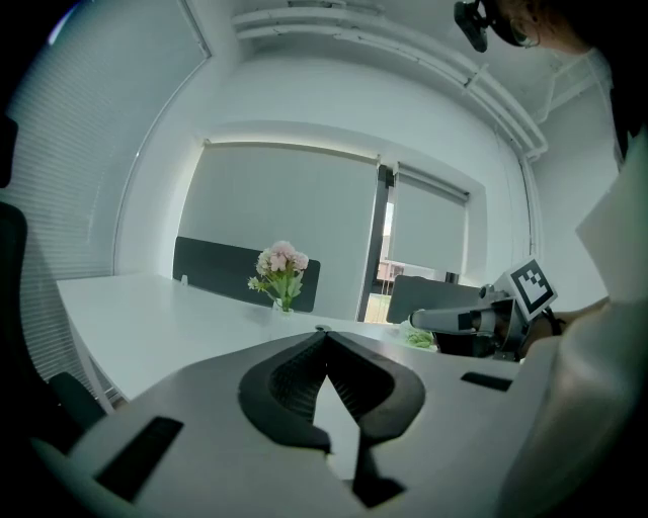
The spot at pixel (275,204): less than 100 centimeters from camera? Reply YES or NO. YES.
